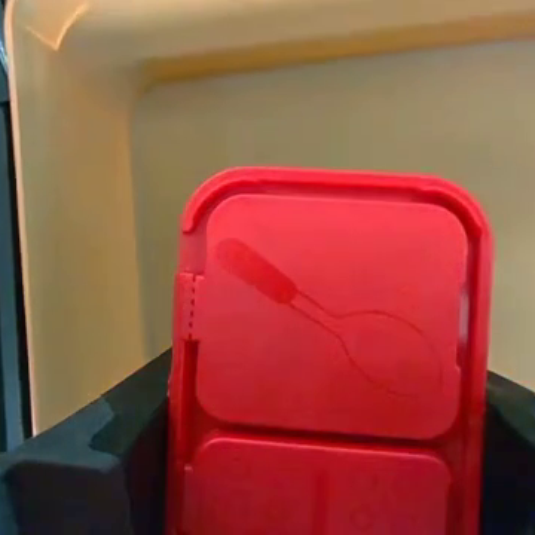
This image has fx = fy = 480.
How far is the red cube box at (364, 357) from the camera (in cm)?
7.1
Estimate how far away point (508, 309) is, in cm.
16.1
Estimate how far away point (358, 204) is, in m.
0.07
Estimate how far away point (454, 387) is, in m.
0.07
